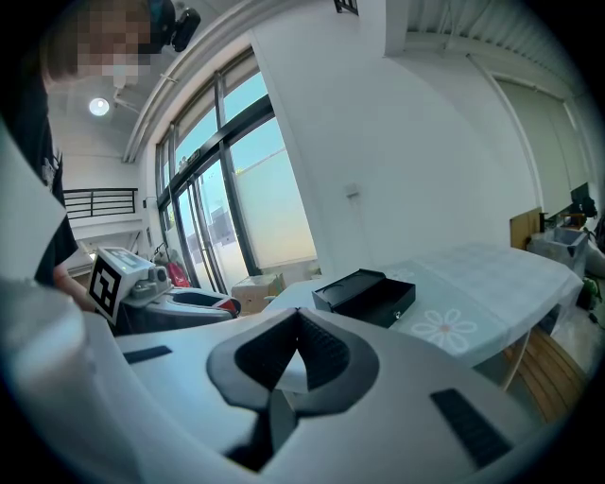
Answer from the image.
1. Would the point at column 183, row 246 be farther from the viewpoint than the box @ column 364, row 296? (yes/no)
Yes.
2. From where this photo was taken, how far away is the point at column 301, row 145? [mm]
993 mm.
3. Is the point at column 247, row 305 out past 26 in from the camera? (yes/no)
Yes.
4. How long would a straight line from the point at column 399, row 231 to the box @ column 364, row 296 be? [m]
0.672 m.
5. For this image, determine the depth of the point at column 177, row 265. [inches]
77.7 in.
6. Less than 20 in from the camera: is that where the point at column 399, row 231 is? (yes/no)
No.
